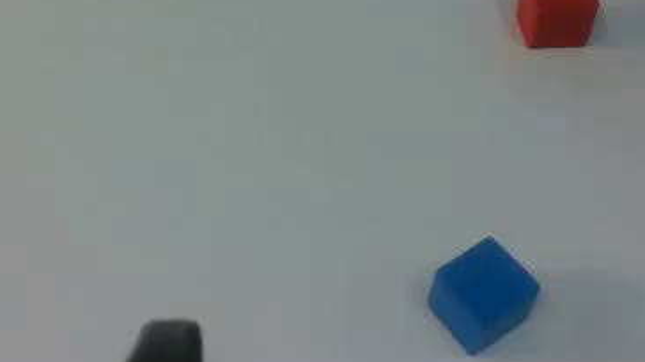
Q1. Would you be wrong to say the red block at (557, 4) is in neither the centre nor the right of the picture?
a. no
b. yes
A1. b

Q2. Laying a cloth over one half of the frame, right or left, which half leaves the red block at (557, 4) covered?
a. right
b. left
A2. a

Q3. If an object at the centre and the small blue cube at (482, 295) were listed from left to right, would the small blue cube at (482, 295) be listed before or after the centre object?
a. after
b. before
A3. a

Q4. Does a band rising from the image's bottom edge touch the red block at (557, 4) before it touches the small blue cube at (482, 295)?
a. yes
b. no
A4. b

